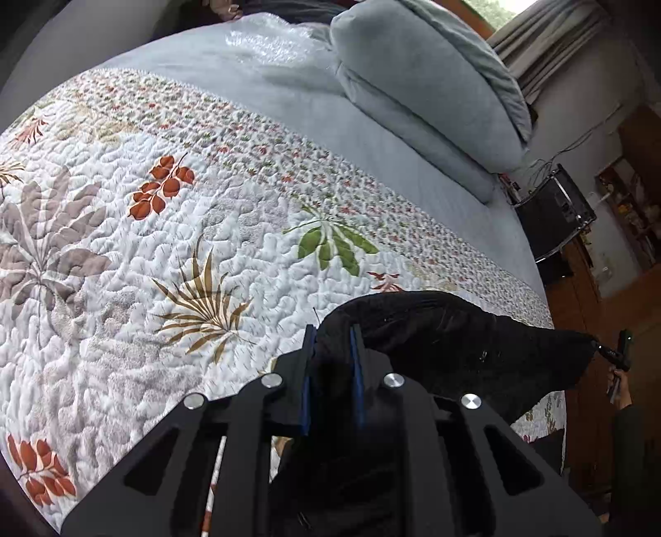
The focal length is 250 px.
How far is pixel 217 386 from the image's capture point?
0.176 meters

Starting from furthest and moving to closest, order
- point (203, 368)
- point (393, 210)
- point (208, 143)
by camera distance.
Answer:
point (393, 210) > point (208, 143) > point (203, 368)

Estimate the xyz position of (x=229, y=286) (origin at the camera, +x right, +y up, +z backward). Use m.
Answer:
(-0.096, -0.014, -0.225)

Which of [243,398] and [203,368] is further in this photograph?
[203,368]

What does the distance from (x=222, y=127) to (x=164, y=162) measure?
0.117 metres

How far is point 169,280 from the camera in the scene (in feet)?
0.626

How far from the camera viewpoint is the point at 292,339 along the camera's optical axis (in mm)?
237

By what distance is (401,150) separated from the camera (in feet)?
2.038

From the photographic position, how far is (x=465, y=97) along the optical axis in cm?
49.1

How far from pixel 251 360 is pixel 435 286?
0.340 metres

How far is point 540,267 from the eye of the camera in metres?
1.254

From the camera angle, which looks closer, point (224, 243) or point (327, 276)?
point (224, 243)

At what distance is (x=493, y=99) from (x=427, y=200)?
43.3 cm

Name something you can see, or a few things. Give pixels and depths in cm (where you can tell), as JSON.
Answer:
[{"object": "black chair", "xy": [554, 215]}, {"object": "white quilt", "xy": [165, 256], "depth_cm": 19.7}]

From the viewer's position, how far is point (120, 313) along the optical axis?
151 mm

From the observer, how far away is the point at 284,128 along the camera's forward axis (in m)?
0.388

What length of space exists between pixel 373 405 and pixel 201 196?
26.7 centimetres

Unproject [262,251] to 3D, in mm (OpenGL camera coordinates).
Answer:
(-74, 22, -264)
